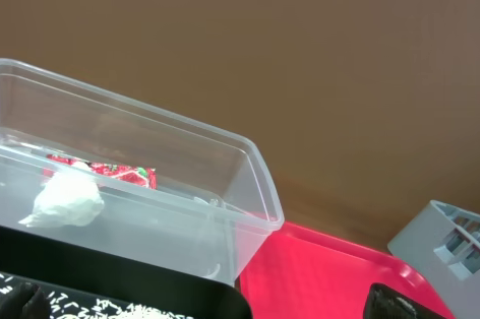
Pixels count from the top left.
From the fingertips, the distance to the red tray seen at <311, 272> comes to 0.351 m.
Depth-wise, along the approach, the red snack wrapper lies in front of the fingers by 0.313 m.
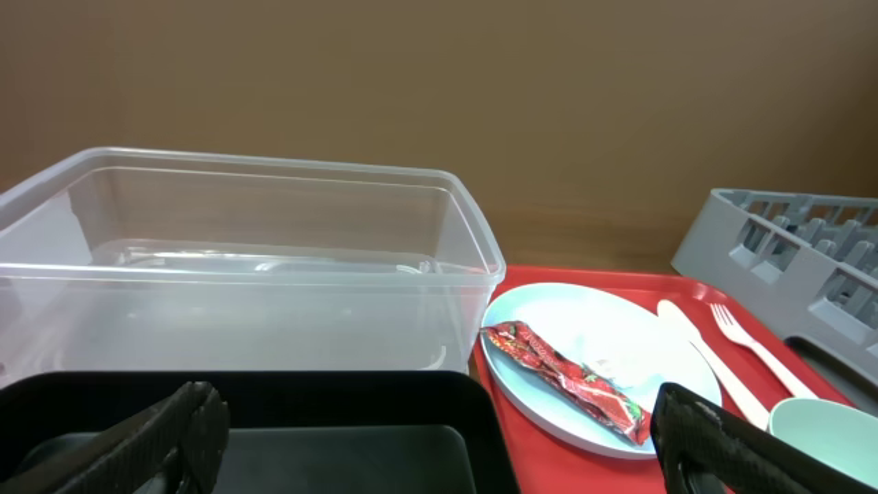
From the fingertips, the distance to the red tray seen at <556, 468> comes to 0.224 m.
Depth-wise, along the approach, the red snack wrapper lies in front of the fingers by 0.185 m.
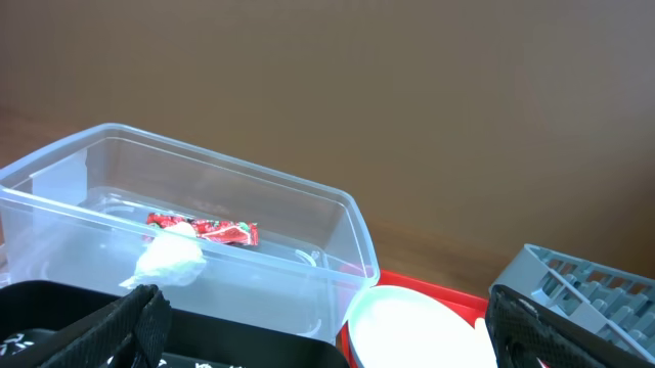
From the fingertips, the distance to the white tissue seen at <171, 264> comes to 0.210 m.
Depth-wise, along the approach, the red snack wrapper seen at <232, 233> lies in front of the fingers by 0.285 m.
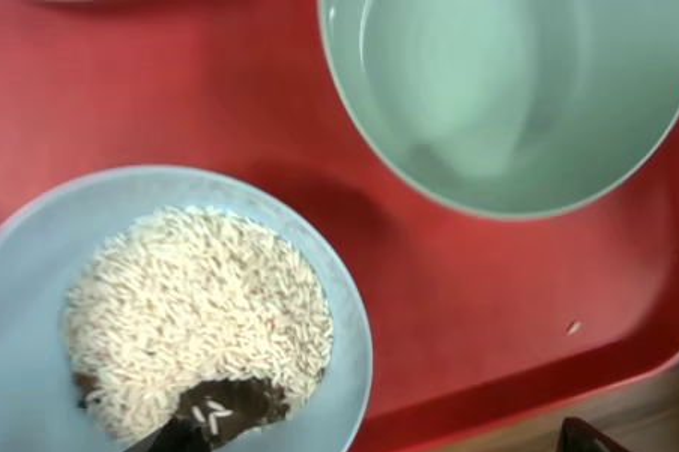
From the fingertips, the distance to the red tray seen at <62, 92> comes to 0.161 m.
